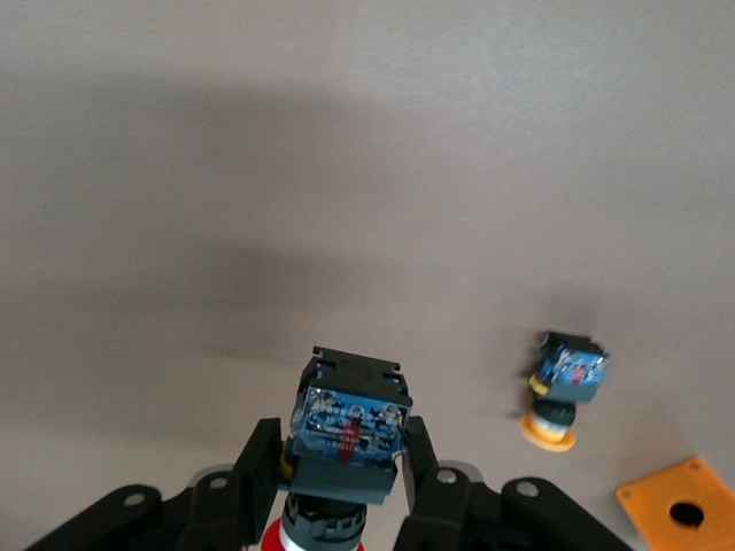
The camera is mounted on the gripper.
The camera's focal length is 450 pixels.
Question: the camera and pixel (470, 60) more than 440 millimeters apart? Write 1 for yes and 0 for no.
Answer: 0

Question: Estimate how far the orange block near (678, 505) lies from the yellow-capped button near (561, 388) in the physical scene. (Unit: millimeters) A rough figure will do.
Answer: about 150 millimeters

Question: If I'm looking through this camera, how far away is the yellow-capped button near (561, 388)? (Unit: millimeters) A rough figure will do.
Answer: about 294 millimeters

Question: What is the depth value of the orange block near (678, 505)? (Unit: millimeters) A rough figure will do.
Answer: about 333 millimeters

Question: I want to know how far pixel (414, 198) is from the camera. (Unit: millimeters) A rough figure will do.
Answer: about 272 millimeters

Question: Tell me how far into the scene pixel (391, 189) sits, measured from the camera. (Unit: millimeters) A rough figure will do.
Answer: about 270 millimeters

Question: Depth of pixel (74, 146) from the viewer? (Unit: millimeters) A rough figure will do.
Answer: about 260 millimeters

